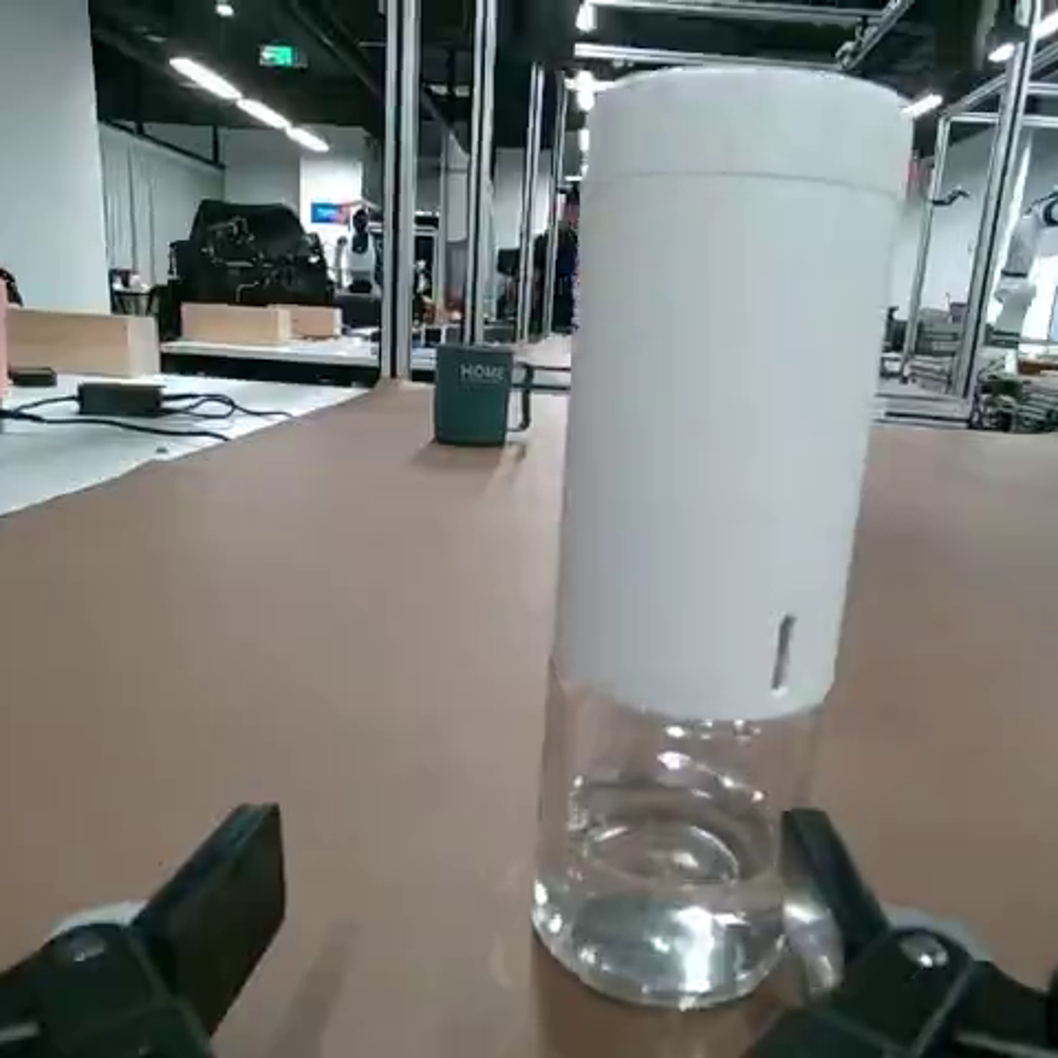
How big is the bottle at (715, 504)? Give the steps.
Physical size ≈ 17.9 cm
Edges: (669, 1005), (756, 70)
Size in the image = √((756 - 669)² + (1005 - 70)²) = 939 px
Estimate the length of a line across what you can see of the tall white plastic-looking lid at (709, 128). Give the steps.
Physical size ≈ 5.3 cm
Edges: (593, 125), (906, 134)
Size in the image = √((906 - 593)² + (134 - 125)²) = 313 px
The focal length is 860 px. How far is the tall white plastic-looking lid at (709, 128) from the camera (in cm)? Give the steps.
Distance from the camera = focal length · physical size / size in the image = 860 · 5.3 / 313 = 14.6 cm
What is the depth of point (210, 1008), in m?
0.114
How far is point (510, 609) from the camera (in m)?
0.420
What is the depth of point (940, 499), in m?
0.771
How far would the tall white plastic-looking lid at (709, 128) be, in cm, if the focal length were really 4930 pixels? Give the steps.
Distance from the camera = focal length · physical size / size in the image = 4930 · 5.3 / 313 = 83.5 cm
